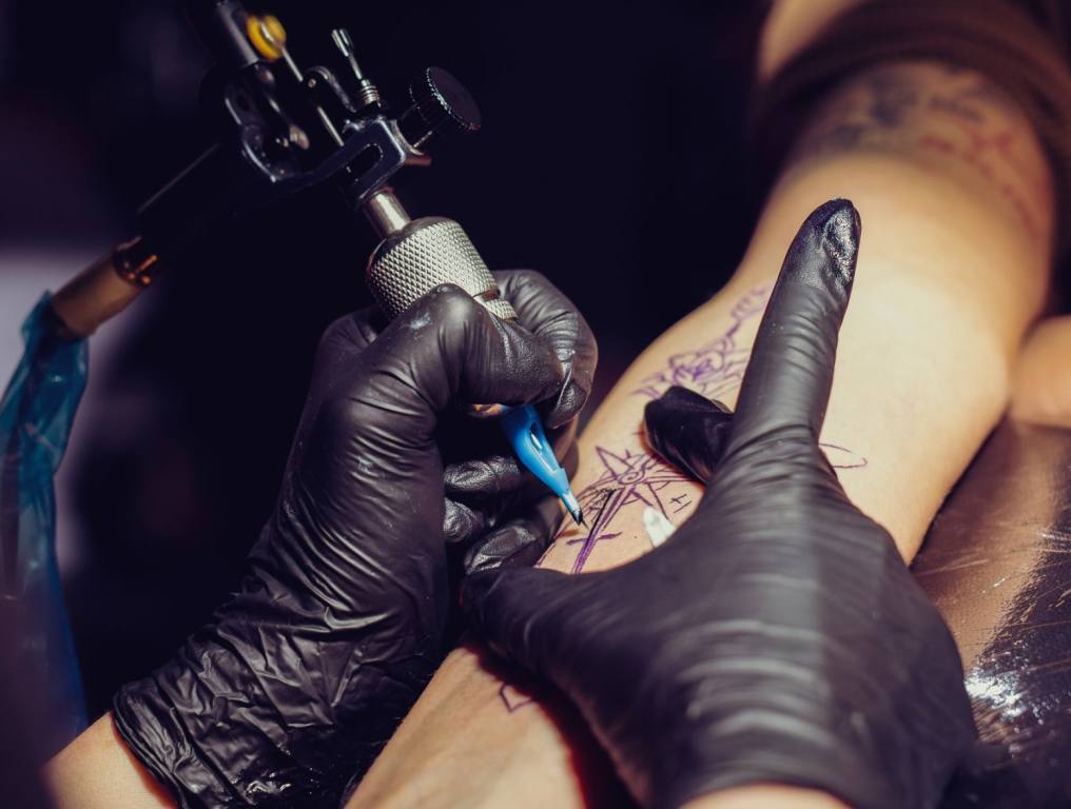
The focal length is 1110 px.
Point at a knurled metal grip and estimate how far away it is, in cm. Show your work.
Pixel: (430, 267)
Opposite edges: (369, 259), (492, 276)
Span in the image = √((492 − 369)² + (276 − 259)²) = 124 px
True span ≈ 3.5 cm
Depth = focal length × true span ÷ span in the image = 1110 × 3.5 ÷ 124 = 31.3 cm
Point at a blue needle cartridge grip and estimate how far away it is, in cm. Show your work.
Pixel: (539, 454)
Opposite edges: (509, 408), (581, 521)
Span in the image = √((581 − 509)² + (521 − 408)²) = 134 px
True span ≈ 3.9 cm
Depth = focal length × true span ÷ span in the image = 1110 × 3.9 ÷ 134 = 32.3 cm
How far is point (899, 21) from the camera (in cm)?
44.7
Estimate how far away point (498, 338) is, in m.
0.309
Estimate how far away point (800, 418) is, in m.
0.283
